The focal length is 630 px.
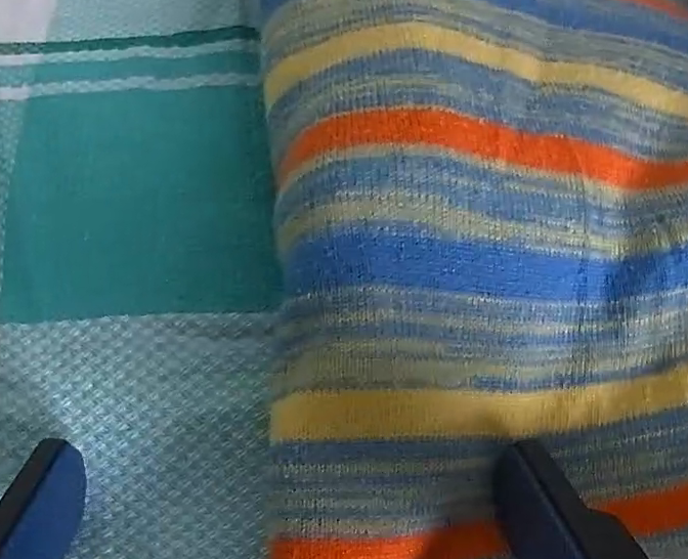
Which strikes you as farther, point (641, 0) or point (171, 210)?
point (641, 0)

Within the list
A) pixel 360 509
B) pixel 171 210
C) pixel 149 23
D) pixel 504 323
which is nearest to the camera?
pixel 360 509

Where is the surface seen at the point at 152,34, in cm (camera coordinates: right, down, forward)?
(-6.3, -8.3, 19.5)

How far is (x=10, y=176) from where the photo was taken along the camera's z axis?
0.161m

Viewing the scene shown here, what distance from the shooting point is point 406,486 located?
115 millimetres

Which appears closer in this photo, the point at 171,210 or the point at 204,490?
the point at 204,490

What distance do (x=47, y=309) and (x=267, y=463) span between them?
65mm

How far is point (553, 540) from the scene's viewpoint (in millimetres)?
91

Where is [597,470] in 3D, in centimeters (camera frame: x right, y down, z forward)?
(5.6, 4.1, 12.6)

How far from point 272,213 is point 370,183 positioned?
33 millimetres

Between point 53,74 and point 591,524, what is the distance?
196 millimetres

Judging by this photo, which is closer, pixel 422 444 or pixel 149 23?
pixel 422 444

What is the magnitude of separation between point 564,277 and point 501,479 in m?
0.051

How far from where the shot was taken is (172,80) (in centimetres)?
18.3

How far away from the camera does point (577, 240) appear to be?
14.7 centimetres

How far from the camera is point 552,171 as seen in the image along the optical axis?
0.155 meters

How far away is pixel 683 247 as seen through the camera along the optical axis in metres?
0.148

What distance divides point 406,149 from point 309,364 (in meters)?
0.054

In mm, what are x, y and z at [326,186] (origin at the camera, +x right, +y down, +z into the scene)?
(-4, -20, 136)

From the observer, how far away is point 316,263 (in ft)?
0.424

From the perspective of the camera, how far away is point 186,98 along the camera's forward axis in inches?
7.04

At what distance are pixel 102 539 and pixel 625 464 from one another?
112 millimetres

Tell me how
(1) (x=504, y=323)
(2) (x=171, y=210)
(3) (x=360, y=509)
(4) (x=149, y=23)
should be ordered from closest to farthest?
1. (3) (x=360, y=509)
2. (1) (x=504, y=323)
3. (2) (x=171, y=210)
4. (4) (x=149, y=23)
